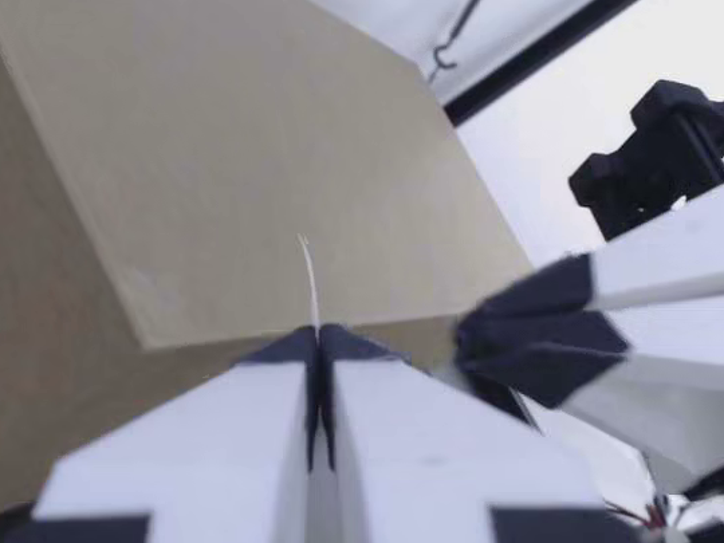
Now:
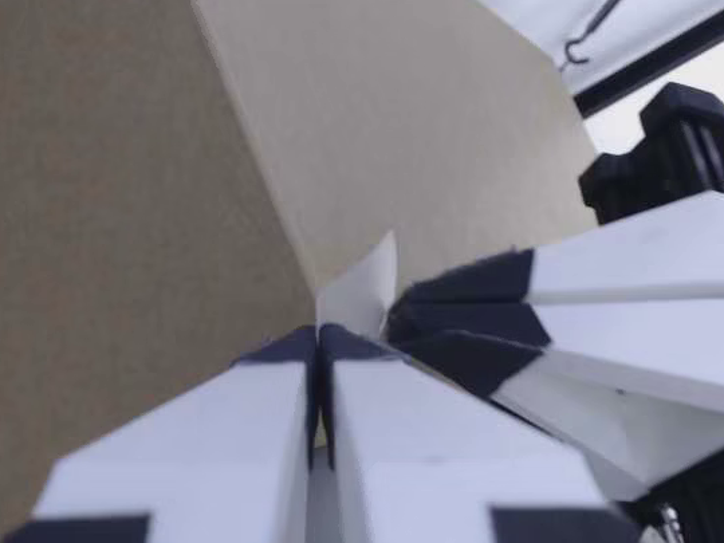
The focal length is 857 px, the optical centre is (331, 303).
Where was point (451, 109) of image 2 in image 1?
[284, 111]
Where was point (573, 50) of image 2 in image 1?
[442, 55]
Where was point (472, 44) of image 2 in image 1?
[316, 51]
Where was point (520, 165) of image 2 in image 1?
[366, 162]
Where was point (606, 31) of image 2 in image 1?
[471, 34]
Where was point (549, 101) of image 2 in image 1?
[407, 102]
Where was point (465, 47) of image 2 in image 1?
[307, 54]
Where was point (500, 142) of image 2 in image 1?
[343, 141]
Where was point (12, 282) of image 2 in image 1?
out of view
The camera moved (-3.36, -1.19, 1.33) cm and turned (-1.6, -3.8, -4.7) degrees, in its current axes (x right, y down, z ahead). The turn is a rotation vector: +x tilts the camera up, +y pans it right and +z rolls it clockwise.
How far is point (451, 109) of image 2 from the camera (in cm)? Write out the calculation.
Same point in image 1: (284, 111)
Lens distortion: small
Without the rotation = (284, 111) rotated by (1.6, 3.8, 4.7) degrees = (358, 85)
Disparity in x = 358 − 451 = -93 px
Pixels from centre = 358 − 331 = 27 px
Depth = (focal length × move right − pixels from centre × move ahead) ÷ disparity = (857 × (-3.36) − 27 × 1.33) ÷ (-93) = (-2879.52 − 35.91) ÷ (-93) = -2915.43 ÷ (-93) = 31.3 cm
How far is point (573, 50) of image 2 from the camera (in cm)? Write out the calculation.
Same point in image 1: (442, 55)
Lens distortion: small
Without the rotation = (442, 55) rotated by (1.6, 3.8, 4.7) degrees = (523, 38)
Disparity in x = 523 − 573 = -50 px
Pixels from centre = 523 − 331 = 192 px
Depth = (focal length × move right − pixels from centre × move ahead) ÷ disparity = (857 × (-3.36) − 192 × 1.33) ÷ (-50) = (-2879.52 − 255.36) ÷ (-50) = -3134.88 ÷ (-50) = 62.7 cm
